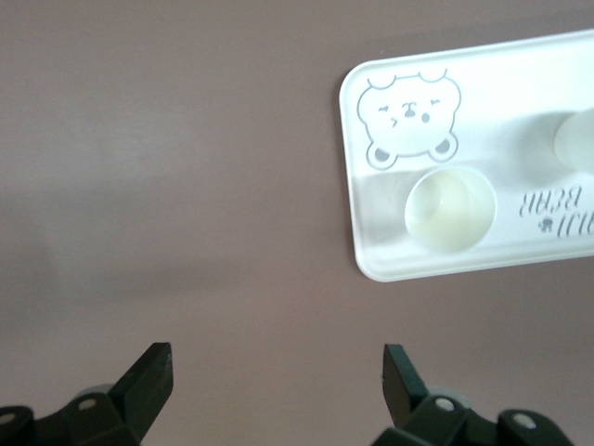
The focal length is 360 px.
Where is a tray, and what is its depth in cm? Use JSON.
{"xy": [375, 233], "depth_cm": 38.5}
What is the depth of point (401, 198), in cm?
37.7
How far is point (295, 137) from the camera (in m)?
0.365
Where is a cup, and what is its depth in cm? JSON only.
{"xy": [450, 208], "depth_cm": 37.9}
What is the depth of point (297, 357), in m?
0.418
